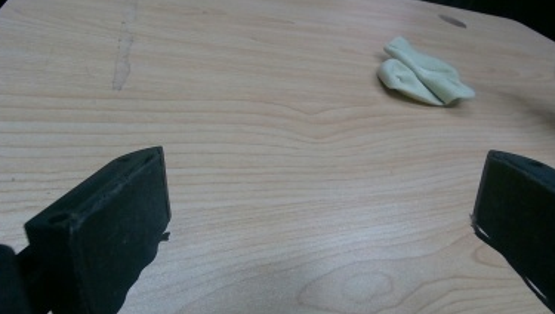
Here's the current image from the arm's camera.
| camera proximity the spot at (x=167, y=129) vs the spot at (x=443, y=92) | The spot at (x=167, y=129). |
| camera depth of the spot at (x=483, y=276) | 0.152 metres. |
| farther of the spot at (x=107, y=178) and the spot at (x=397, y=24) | The spot at (x=397, y=24). |
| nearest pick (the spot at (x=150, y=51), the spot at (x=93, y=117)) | The spot at (x=93, y=117). |
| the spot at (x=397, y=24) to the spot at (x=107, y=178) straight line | 0.453 metres. |
